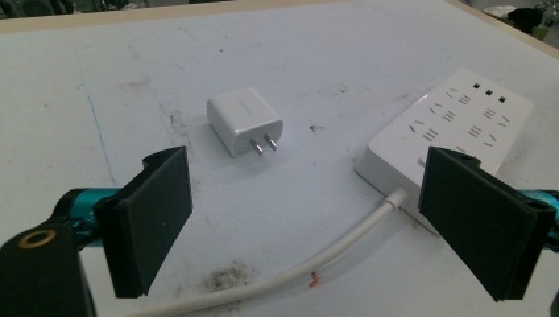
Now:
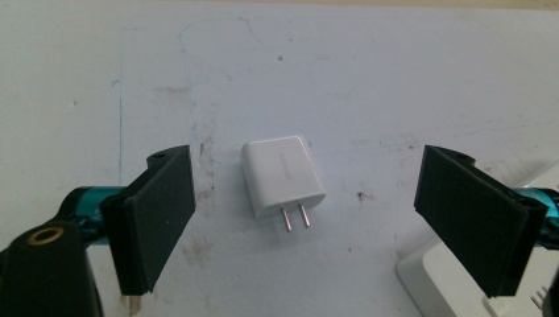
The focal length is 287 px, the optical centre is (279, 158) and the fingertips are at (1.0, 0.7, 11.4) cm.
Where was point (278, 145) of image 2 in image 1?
[236, 95]
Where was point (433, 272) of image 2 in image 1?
[380, 152]
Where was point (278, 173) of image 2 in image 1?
[241, 112]
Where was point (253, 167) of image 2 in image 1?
[220, 112]
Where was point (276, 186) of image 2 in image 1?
[241, 121]
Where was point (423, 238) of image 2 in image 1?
[368, 137]
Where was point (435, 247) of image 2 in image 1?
[376, 137]
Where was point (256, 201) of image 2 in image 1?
[228, 137]
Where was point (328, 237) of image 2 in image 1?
[295, 158]
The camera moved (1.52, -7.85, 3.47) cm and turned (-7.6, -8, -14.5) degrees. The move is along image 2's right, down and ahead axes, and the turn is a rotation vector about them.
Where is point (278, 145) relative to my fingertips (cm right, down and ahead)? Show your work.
Match in image 1: (236, 95)
Lens distortion: small
Without the rotation = (236, 95) rotated by (7.6, 8, 14.5) degrees = (298, 51)
Disparity in y = 51 - 145 = -94 px
Pixels from centre = 51 - 158 = -107 px
Depth = (focal length * move down - pixels from centre * move ahead) / disparity = (287 * (-7.85) - (-107) * 3.47) / (-94) = (-2252.95 - (-371.29)) / (-94) = -1881.66 / (-94) = 20.0 cm
Right of the camera = (x - centre x) * depth / focal length = (278 - 279) * 20.0 / 287 = -0.1 cm
Down from the camera = (y - centre y) * depth / focal length = (145 - 158) * 20.0 / 287 = -0.9 cm
Offset = (right, down, depth) - fingertips = (-0.1, -0.9, 20.0) - (1.0, 0.7, 11.4) = (-1.1, -1.6, 8.6) cm
Between the fingers? no
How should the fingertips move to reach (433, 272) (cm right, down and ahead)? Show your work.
Match in image 1: (380, 152)
Lens distortion: small
Without the rotation = (380, 152) rotated by (7.6, 8, 14.5) degrees = (431, 145)
Disparity in y = 145 - 272 = -127 px
Pixels from centre = 145 - 158 = -13 px
Depth = (focal length * move down - pixels from centre * move ahead) / disparity = (287 * (-7.85) - (-13) * 3.47) / (-127) = (-2252.95 - (-45.11)) / (-127) = -2207.84 / (-127) = 17.4 cm
Right of the camera = (x - centre x) * depth / focal length = (433 - 279) * 17.4 / 287 = 9.3 cm
Down from the camera = (y - centre y) * depth / focal length = (272 - 158) * 17.4 / 287 = 6.9 cm
Offset = (right, down, depth) - fingertips = (9.3, 6.9, 17.4) - (1.0, 0.7, 11.4) = (8.3, 6.2, 6.0) cm
Between the fingers? no
